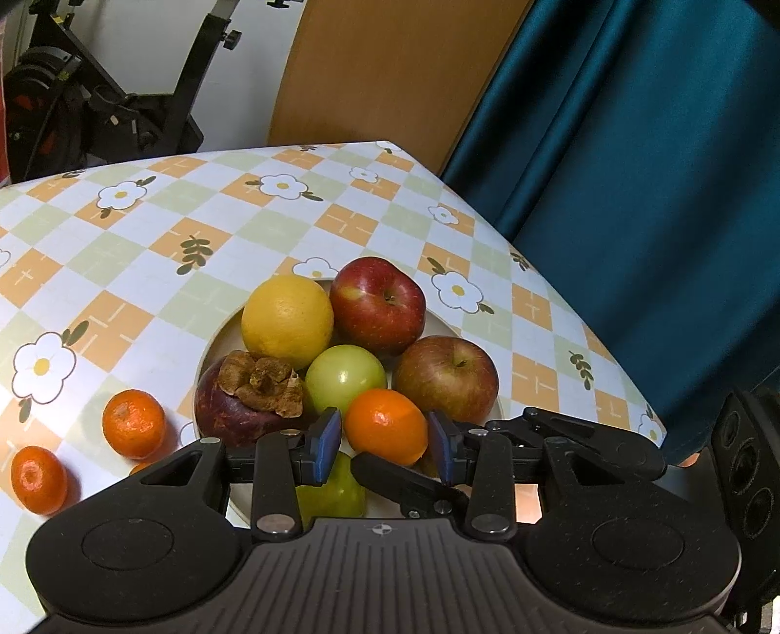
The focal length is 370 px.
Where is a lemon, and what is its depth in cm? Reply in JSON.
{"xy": [288, 316], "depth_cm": 19.2}
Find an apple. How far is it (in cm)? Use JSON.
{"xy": [378, 304], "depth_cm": 21.5}
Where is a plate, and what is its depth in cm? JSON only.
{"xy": [222, 336], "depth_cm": 20.1}
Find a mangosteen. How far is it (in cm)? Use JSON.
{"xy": [243, 398], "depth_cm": 14.5}
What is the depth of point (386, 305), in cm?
21.7
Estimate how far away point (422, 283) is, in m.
0.336
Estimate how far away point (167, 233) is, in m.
0.266
